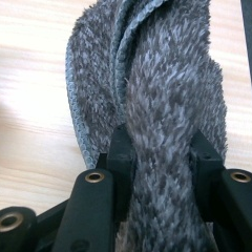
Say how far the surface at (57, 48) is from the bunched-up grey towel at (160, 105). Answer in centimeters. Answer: Roughly 16.5 cm in a straight line.
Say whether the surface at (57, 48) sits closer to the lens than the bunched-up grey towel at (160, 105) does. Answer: nope
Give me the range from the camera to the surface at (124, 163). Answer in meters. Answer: The surface at (124, 163) sits about 0.072 m away.
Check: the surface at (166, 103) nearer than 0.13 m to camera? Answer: yep
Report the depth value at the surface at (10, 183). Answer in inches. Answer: The depth is 6.2 in.
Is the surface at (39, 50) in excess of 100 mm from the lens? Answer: yep
